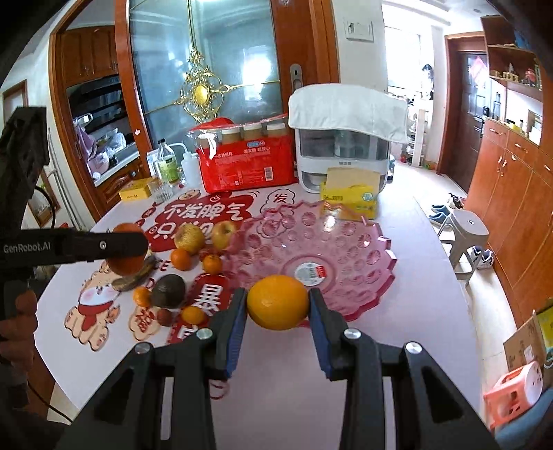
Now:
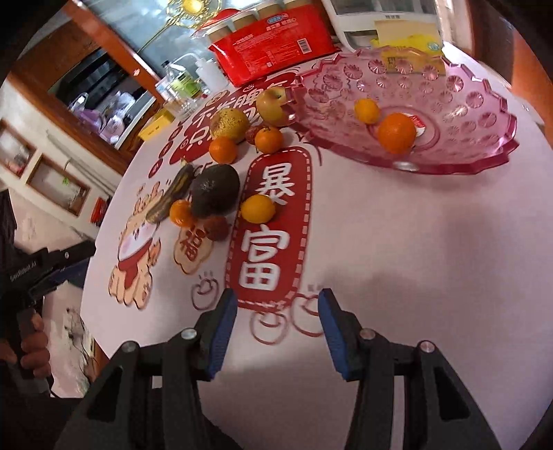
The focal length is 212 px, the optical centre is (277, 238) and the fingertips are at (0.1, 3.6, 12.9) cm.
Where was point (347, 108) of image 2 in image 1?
[272, 253]
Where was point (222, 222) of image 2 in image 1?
[168, 315]
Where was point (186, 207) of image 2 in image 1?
[146, 294]
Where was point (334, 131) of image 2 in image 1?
[253, 275]
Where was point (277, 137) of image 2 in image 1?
[218, 265]
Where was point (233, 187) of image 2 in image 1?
[180, 294]
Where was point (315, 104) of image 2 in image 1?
[248, 249]
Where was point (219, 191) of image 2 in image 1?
[170, 295]
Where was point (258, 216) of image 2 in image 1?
[192, 319]
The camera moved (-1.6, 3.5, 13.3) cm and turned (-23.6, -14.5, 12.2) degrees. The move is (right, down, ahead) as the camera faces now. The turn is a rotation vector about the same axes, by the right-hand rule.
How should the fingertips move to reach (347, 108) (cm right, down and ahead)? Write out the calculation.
Same point in image 1: (272, 253)
Lens distortion: too large to triangulate
Depth by eye: about 23.4 cm
Right of the camera: about 9.4 cm
Down from the camera: about -17.5 cm
From the fingertips = (right, down, depth) - fingertips = (9.4, -17.5, 23.4) - (0.1, 3.6, 12.9) = (9.3, -21.1, 10.5) cm
Would the fingertips close on that exact spot? no
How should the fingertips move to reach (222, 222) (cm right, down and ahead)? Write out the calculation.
Same point in image 1: (168, 315)
Lens distortion: too large to triangulate
Depth by eye: about 24.1 cm
Right of the camera: about -6.4 cm
Down from the camera: about -1.9 cm
From the fingertips = (right, down, depth) - fingertips = (-6.4, -1.9, 24.1) - (0.1, 3.6, 12.9) = (-6.5, -5.5, 11.2) cm
Would the fingertips close on that exact spot? no
